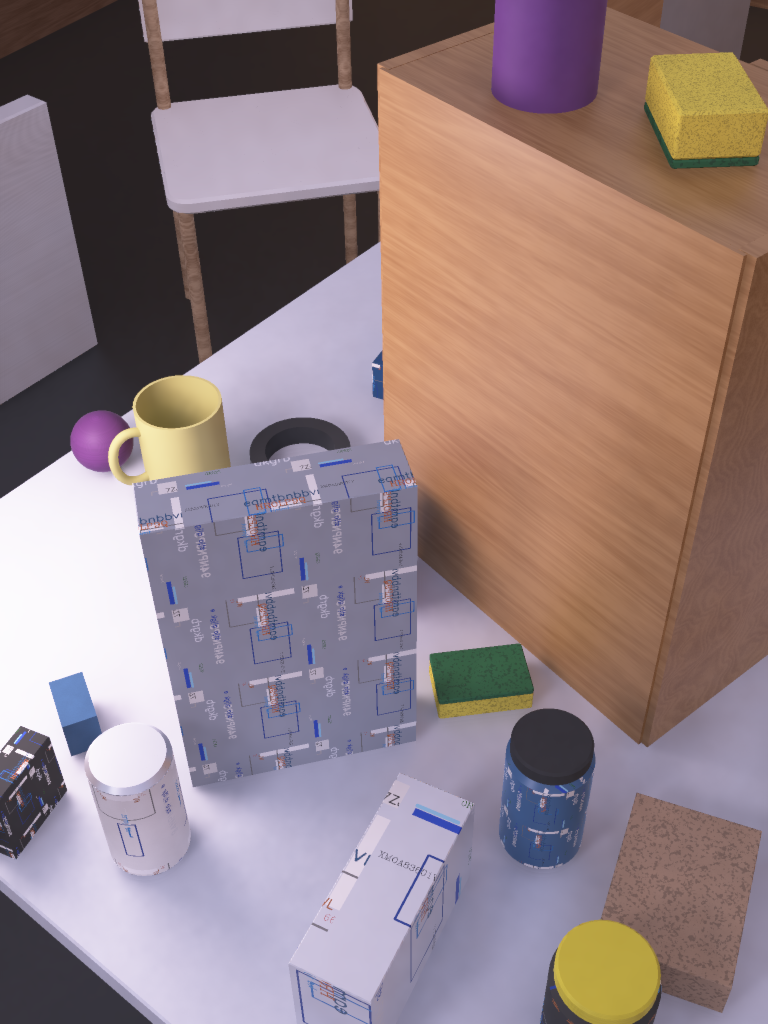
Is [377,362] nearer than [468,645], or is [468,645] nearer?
[468,645]

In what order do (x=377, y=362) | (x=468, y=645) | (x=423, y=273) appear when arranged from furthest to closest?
(x=377, y=362) > (x=468, y=645) > (x=423, y=273)

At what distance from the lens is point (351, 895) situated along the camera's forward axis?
858mm

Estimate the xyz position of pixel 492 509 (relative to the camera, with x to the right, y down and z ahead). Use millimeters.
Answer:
(96, -2, 1088)

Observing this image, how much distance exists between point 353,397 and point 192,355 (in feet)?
4.32

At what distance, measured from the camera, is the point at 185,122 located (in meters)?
2.47

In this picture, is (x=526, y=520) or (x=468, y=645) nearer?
(x=526, y=520)

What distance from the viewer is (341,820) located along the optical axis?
3.344 feet

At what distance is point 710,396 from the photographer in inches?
31.83

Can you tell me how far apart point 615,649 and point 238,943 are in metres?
0.39

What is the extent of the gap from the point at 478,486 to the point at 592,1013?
0.46 metres

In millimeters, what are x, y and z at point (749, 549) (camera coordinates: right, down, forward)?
(289, 30, 972)

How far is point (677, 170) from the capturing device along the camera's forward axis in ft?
2.66

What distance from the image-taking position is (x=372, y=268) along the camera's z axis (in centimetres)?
163.1

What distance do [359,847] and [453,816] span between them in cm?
7.3

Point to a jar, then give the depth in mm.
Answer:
(546,788), 906 mm

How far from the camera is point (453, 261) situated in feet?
3.17

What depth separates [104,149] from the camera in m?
3.38
